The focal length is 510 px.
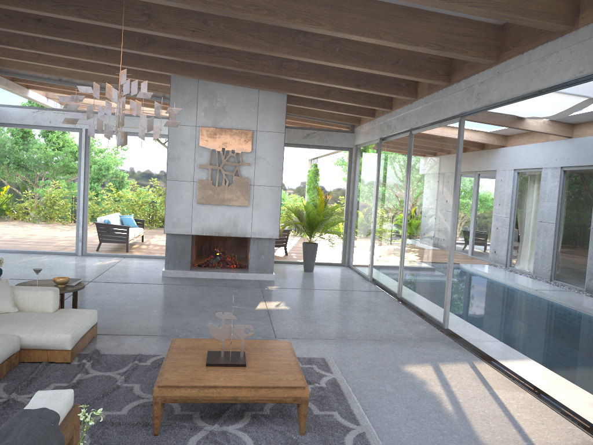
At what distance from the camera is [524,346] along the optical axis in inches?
249

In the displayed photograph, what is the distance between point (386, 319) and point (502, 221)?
7.56 metres

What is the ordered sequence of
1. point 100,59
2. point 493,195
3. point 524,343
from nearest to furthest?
point 524,343, point 100,59, point 493,195

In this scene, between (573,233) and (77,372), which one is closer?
(77,372)

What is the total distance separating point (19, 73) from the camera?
10.6 metres

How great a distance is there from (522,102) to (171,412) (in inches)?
311

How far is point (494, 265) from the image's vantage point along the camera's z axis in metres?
13.4

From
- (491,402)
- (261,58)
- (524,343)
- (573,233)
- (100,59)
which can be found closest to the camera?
(491,402)

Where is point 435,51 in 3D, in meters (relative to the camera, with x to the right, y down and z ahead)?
(1.43, -1.75, 5.28)

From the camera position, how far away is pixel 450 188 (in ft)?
22.0

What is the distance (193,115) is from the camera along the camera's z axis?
899cm

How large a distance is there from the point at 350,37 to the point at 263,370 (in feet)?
11.1

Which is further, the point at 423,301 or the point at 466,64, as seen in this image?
the point at 423,301

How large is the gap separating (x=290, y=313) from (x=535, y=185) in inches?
307

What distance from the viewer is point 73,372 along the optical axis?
4.43 metres

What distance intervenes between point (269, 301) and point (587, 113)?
7.01 m

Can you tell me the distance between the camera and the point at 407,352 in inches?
221

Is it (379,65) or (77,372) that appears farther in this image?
(379,65)

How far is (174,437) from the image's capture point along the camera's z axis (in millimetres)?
3421

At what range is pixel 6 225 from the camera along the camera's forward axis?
1075 centimetres

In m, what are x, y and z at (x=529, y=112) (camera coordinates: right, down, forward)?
(4.28, -2.02, 9.46)

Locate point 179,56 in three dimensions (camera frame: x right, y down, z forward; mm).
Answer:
(-1636, -2315, 7167)

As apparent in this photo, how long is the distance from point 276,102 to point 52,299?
5305mm
